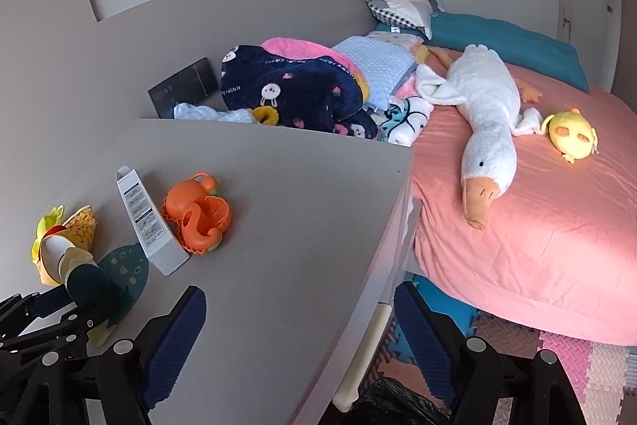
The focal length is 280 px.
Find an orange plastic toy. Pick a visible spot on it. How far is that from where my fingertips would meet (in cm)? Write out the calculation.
Where the fingertips would meet: pixel (301, 292), depth ≈ 12.9 cm
Orange plastic toy: pixel (202, 216), depth ≈ 20.2 cm
Forward = object depth − fingertip depth = 20.2 − 12.9 = 7.3 cm
Right of the fingertips ≈ -7.3 cm
Down from the fingertips ≈ -3.4 cm
Total distance = √(forward² + right² + down²) = √(7.3² + (-7.3)² + (-3.4)²) = 10.9 cm
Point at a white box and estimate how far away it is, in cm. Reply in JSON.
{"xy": [161, 248], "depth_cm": 18.4}
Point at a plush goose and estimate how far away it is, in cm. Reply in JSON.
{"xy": [491, 108], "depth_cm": 60.8}
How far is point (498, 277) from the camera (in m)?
0.616
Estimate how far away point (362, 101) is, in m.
0.489
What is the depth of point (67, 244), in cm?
19.3
